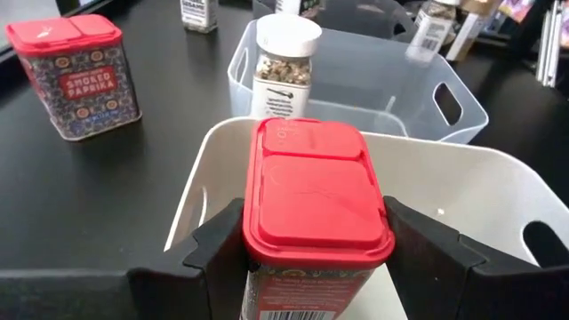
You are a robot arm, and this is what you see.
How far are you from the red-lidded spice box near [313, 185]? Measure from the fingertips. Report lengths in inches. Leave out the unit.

0.7

